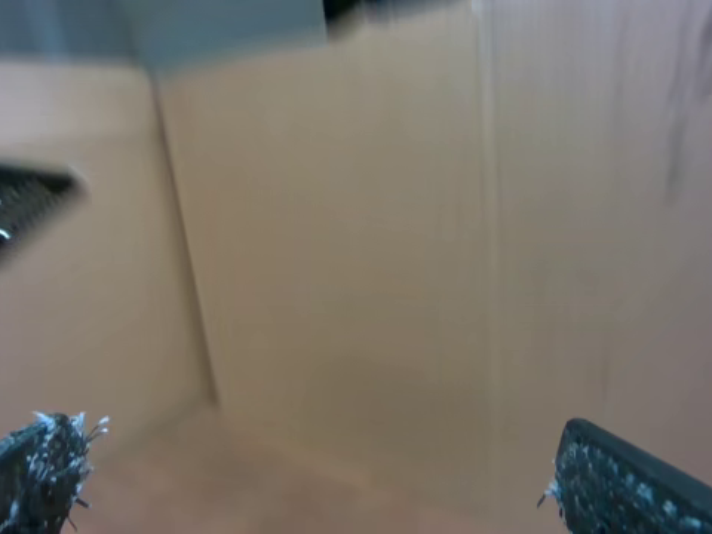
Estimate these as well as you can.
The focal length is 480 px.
**The spot at pixel (659,143) is how far from the camera? Use a full sentence.**
The z-distance from the camera to the spot at pixel (659,143) is 497 millimetres.

**Depth-wise, the spot at pixel (287,57) or the spot at pixel (519,63): which comes first? Use a full sentence.**
From the camera's viewpoint, the closer of the spot at pixel (287,57) and the spot at pixel (519,63) is the spot at pixel (519,63).

**What's the z-distance of the spot at pixel (244,123) from the camera? Use a full sentence.**
In camera coordinates, the spot at pixel (244,123) has a depth of 827 millimetres.

**I'm trying to figure out if the spot at pixel (97,376) or the spot at pixel (462,420) is closer to the camera. Which? Use a full sentence.**
In the comparison between the spot at pixel (97,376) and the spot at pixel (462,420), the closer to the camera is the spot at pixel (462,420).

**Check whether the distance from the camera to the spot at pixel (264,405) is below 2100 millimetres. Answer yes or no.**
Yes

**Distance between the spot at pixel (519,63) and the spot at pixel (264,405) please
Use a full sentence.**
The vector from the spot at pixel (519,63) to the spot at pixel (264,405) has a length of 830 millimetres.

**How far are the spot at pixel (462,420) and the spot at pixel (659,143) from each other? Use a full sentence.**
Measured in 3D, the distance from the spot at pixel (462,420) to the spot at pixel (659,143) is 461 millimetres.

